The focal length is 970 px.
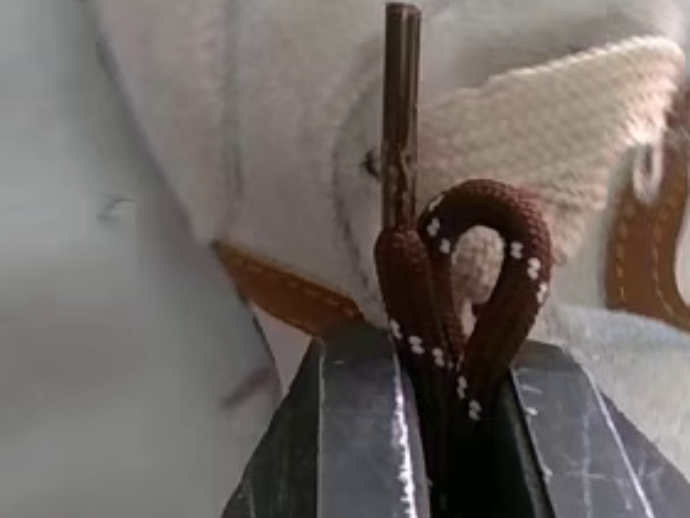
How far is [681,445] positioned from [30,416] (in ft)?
0.258

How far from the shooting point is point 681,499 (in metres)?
0.068

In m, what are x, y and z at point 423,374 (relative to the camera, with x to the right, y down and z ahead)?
(0.007, 0.010, 0.081)

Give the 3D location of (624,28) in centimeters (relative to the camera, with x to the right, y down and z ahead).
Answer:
(2.7, -2.2, 9.4)

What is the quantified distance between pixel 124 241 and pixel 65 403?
22 millimetres

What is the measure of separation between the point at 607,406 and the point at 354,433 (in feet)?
0.070

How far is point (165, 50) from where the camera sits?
10.6cm

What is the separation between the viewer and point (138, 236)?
12.5 cm

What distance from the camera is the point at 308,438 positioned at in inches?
2.81

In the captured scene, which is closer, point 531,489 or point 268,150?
point 531,489

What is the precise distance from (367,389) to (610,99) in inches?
1.42

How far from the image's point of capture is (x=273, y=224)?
111mm

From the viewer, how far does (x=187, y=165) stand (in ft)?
0.378

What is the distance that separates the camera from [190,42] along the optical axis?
0.103m

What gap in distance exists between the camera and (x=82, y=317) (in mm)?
123

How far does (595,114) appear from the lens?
0.294 ft

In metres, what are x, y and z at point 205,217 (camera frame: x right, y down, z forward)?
(-0.017, -0.005, 0.118)

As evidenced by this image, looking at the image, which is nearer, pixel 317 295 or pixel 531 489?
pixel 531 489

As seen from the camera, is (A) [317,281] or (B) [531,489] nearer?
(B) [531,489]

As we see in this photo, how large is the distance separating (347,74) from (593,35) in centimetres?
2.4
